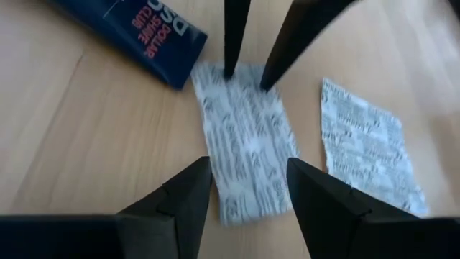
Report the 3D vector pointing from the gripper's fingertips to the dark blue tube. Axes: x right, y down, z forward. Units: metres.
[-0.054, -0.069, 0.003]

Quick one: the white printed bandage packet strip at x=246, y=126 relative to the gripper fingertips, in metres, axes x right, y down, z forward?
[-0.001, -0.019, 0.020]

